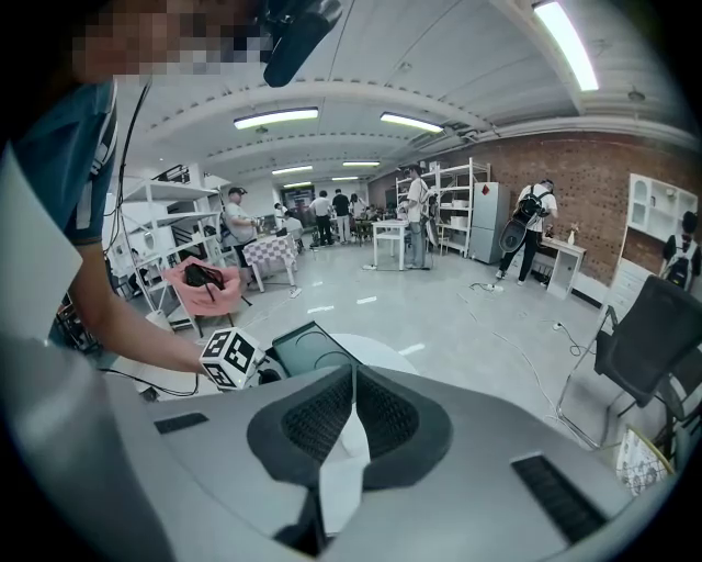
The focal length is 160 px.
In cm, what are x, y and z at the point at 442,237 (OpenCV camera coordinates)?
(240.9, -120.1, 404.4)

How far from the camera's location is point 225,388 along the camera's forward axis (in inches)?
8.42

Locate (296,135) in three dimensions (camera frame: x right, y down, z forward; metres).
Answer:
(-1.459, -3.832, 3.357)

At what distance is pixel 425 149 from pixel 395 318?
5.38 meters

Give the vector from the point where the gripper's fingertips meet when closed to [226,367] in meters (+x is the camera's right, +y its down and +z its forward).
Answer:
(-0.185, 0.076, 0.094)

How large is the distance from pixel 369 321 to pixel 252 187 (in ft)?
23.48

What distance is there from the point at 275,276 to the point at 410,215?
3091mm

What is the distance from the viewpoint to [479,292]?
2.14 meters

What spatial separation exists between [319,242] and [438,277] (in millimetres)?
4514

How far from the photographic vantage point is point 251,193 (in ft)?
18.78

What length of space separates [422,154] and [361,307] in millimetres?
5831

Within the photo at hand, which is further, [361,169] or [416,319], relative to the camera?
[361,169]

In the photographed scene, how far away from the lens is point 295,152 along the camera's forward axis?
425.9 centimetres

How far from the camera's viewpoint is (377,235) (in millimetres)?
3294

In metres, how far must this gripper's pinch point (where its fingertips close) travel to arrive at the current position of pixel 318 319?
2.01

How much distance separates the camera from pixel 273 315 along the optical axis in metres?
2.18

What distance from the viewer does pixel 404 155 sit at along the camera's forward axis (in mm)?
5083

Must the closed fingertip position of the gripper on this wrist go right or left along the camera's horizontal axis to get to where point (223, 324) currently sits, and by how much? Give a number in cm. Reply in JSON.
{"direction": "left", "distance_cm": 190.0}

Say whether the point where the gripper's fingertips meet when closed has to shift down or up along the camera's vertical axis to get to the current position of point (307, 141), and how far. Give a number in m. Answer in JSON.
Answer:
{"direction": "up", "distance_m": 3.901}

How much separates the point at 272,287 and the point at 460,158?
5909 millimetres

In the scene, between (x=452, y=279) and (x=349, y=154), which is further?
(x=349, y=154)

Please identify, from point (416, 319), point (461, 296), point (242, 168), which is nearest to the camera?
point (416, 319)

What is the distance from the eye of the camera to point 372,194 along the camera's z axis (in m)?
6.54

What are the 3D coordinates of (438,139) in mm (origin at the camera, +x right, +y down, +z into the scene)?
(2291, -3822, 3328)

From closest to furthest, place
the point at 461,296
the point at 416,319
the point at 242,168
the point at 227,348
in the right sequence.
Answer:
the point at 227,348, the point at 416,319, the point at 461,296, the point at 242,168

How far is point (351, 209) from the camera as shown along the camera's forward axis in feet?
16.75

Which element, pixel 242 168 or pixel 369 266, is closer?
pixel 369 266
